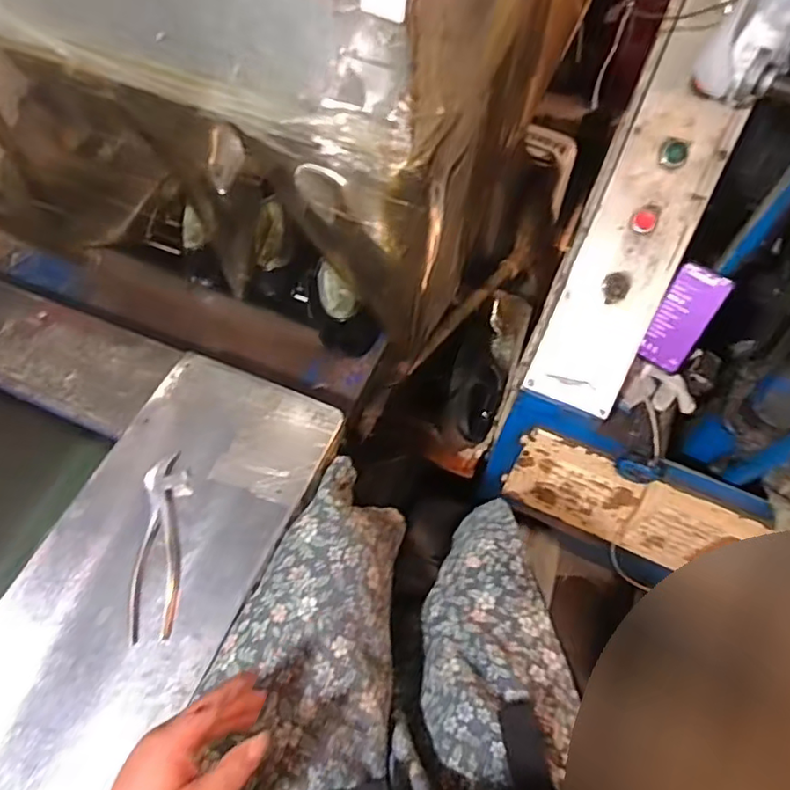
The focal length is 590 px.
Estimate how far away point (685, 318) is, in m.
0.84
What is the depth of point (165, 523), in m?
0.61
